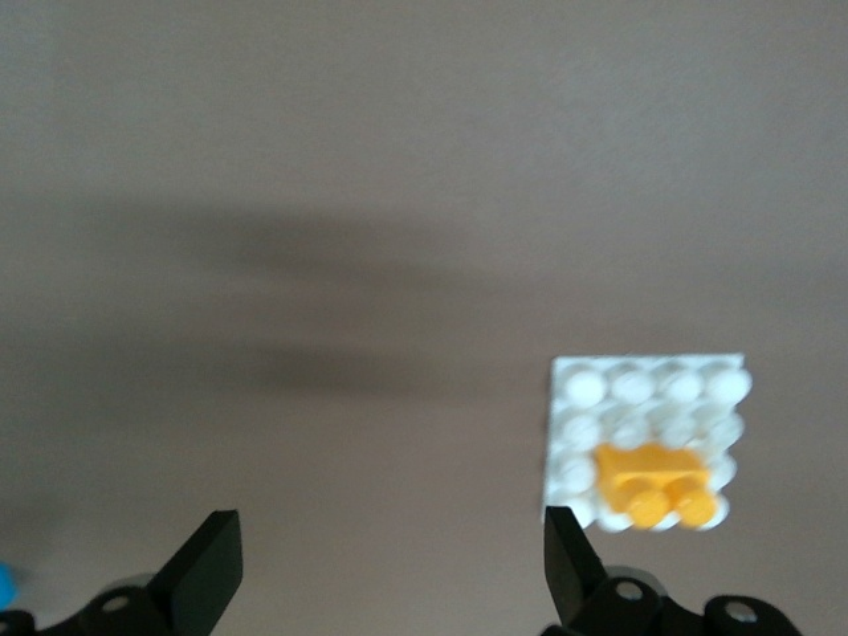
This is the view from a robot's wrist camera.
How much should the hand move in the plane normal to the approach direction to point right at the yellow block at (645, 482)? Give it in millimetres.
Right by 147 millimetres, down by 51 millimetres
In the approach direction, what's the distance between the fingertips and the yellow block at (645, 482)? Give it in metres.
About 0.153 metres
